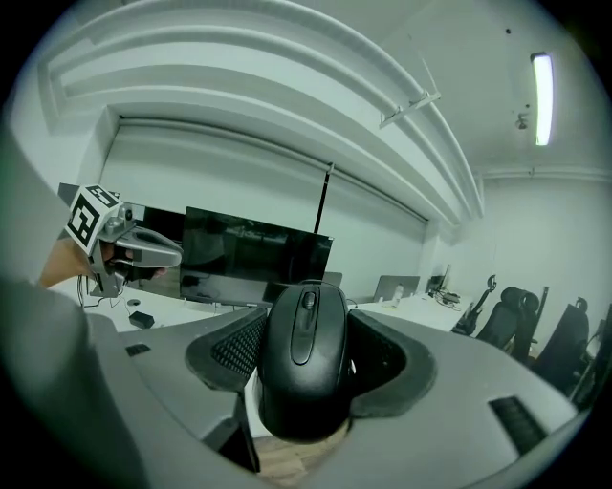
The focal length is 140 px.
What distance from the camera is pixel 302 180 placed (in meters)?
1.056

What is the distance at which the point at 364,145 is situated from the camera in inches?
38.63

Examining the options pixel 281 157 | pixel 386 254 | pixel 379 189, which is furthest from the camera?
pixel 386 254

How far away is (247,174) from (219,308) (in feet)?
2.779

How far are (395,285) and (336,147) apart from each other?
1.236 m

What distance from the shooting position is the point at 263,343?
0.078 meters

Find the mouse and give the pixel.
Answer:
(306, 356)

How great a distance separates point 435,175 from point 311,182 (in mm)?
1494

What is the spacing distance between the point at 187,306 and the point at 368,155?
5.071 feet

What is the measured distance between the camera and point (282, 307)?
0.304ft

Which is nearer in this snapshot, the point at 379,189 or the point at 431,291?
the point at 379,189

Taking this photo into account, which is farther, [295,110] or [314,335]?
[295,110]

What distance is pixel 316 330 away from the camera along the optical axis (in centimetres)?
7.7

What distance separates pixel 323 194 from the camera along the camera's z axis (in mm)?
1136

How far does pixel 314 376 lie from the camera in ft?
0.207

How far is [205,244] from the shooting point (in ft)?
1.599

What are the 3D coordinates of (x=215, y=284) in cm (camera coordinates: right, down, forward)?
(-36.8, 17.3, 52.3)

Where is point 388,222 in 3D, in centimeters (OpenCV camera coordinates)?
(90.4, -21.6, 146.0)
